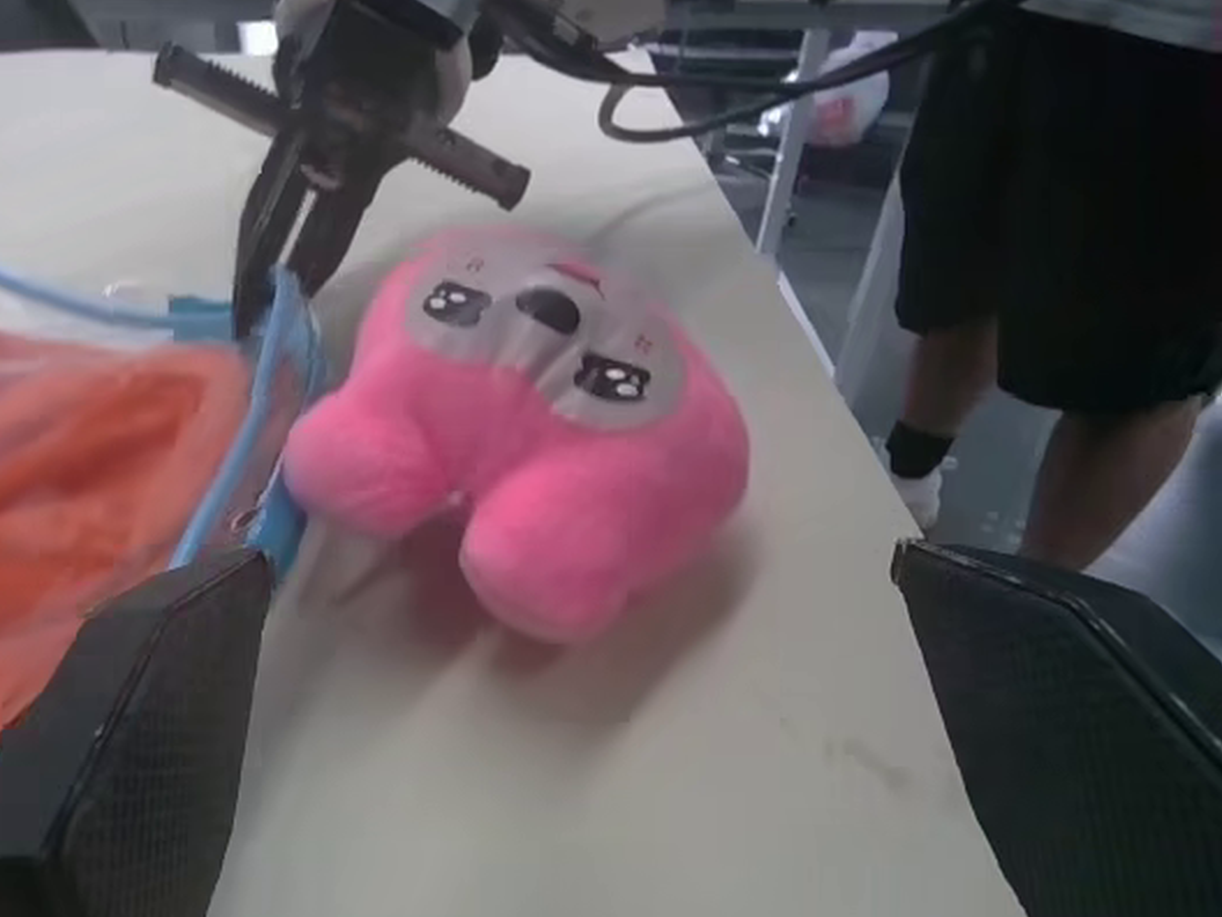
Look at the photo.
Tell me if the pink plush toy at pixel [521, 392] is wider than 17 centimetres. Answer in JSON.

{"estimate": false}

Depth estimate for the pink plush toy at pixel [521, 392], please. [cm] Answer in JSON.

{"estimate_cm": 18.3}

